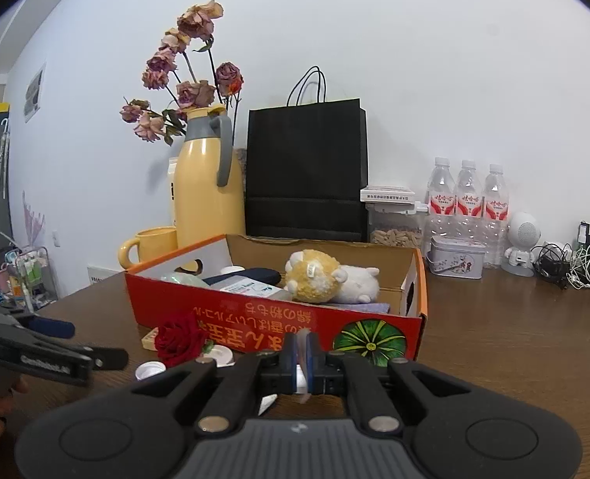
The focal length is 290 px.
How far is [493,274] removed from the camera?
495 mm

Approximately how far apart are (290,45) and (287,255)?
0.559 metres

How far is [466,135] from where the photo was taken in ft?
1.765

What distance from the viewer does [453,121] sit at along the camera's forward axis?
21.42 inches

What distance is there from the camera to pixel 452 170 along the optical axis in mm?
567

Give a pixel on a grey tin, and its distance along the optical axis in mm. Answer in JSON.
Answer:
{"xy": [457, 258], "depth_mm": 473}

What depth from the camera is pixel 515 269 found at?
494mm

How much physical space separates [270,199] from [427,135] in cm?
38.1

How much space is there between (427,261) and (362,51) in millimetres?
512

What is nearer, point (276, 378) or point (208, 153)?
point (276, 378)

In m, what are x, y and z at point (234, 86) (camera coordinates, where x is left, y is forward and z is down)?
(0.111, 0.470, -0.284)

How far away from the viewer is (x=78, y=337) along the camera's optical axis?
0.278m

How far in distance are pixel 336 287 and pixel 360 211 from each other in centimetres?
28.8

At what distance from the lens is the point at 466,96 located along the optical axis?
1.696 ft

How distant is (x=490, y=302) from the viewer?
1.198ft

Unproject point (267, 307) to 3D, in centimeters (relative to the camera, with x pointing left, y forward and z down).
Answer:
(2.3, 23.5, 5.6)

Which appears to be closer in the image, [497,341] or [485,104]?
[497,341]

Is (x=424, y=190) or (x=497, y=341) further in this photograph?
(x=424, y=190)
